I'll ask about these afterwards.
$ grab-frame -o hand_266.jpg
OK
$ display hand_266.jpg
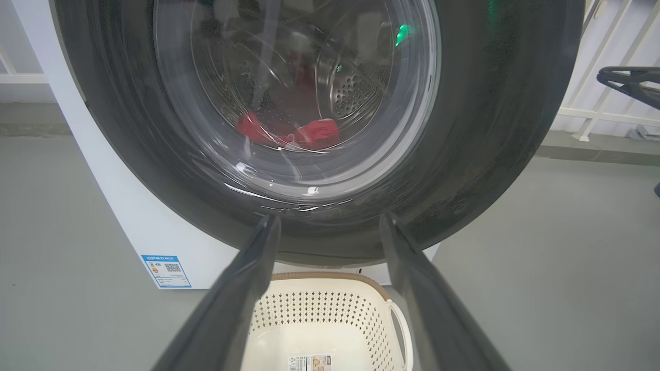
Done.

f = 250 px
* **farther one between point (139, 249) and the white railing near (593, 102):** white railing near (593, 102)
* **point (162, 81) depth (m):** 0.284
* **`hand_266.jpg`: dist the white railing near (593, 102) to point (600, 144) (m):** 0.217
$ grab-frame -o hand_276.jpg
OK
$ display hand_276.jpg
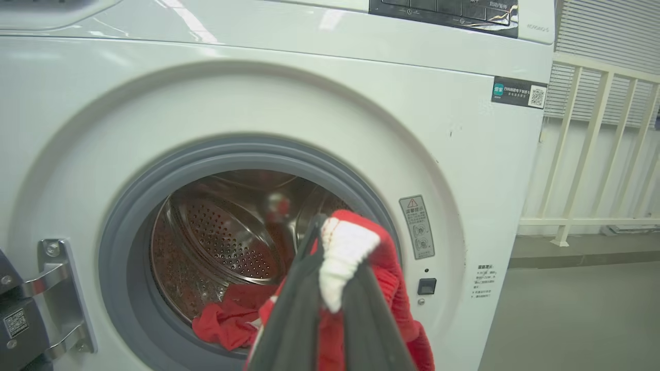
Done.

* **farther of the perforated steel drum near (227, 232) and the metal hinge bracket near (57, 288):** perforated steel drum
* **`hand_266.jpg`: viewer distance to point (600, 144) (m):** 1.202
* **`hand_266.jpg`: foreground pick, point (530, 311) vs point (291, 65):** point (291, 65)
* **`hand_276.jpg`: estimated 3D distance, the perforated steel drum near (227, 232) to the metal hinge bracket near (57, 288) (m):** 0.354
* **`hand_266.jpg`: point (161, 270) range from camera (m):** 0.469
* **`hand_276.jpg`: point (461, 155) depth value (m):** 0.242
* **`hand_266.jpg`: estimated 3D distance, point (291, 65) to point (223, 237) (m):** 0.262
